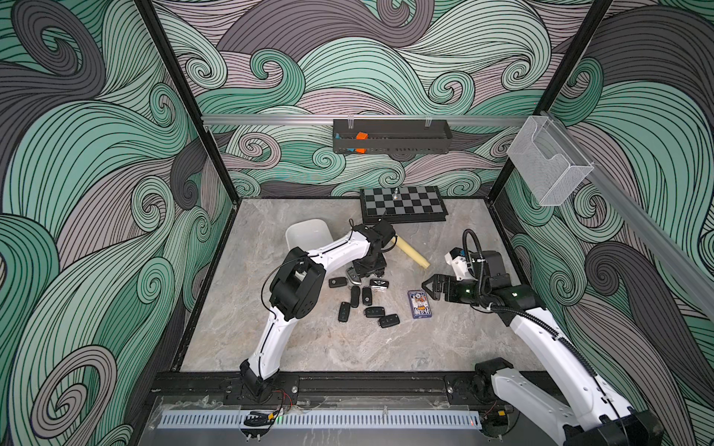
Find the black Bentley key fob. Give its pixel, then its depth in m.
(375, 283), 0.952 m
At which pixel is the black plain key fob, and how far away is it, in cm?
(355, 290), 93.6 cm
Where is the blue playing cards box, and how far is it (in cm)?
(418, 299), 90.3 cm
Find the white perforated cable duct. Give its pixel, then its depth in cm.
(379, 420), 70.7 cm
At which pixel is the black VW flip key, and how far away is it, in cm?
(367, 294), 92.5 cm
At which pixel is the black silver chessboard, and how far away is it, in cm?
(386, 204), 116.3 cm
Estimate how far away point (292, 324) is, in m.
0.594
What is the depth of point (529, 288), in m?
0.545
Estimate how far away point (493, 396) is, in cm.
64.0
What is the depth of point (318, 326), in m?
0.866
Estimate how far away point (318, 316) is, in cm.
89.0
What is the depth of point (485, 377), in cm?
65.8
